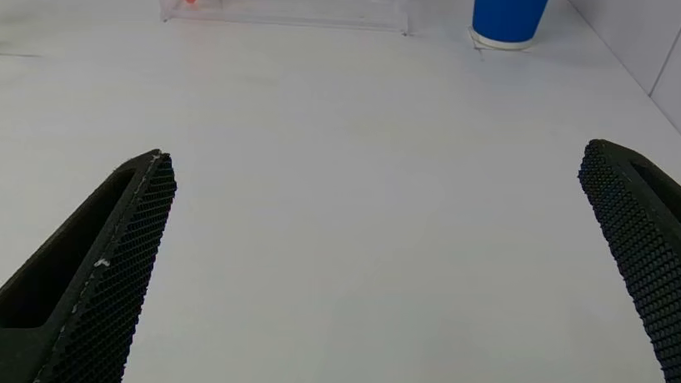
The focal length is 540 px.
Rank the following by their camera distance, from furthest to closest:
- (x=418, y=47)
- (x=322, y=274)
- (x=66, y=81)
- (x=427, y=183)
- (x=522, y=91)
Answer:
(x=418, y=47) → (x=522, y=91) → (x=66, y=81) → (x=427, y=183) → (x=322, y=274)

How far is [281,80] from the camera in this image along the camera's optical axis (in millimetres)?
432

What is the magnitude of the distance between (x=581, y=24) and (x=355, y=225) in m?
0.40

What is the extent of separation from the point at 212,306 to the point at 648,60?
0.41 metres

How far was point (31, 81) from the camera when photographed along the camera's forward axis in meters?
0.41

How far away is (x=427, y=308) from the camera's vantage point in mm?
267

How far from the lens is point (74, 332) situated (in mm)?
77

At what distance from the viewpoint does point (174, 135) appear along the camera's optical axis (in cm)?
36.6

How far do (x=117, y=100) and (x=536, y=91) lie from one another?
329 mm

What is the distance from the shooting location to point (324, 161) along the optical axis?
0.35m

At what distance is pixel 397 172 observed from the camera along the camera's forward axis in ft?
1.15

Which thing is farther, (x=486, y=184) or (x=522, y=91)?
(x=522, y=91)

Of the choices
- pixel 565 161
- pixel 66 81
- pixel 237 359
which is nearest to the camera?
pixel 237 359

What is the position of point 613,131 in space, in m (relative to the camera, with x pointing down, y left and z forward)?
(-0.045, -0.203, 0.404)

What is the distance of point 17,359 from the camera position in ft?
0.23

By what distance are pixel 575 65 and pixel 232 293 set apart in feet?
1.25

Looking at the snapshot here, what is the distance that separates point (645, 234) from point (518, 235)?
21.7cm

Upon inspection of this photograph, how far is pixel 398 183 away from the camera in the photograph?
340mm

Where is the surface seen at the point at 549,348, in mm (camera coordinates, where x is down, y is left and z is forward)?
(73, -97, 253)

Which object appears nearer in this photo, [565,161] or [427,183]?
[427,183]

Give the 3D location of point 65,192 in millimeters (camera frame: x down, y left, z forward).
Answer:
(0, 162, 317)

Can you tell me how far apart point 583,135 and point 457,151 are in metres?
0.10

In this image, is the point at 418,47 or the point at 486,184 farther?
the point at 418,47
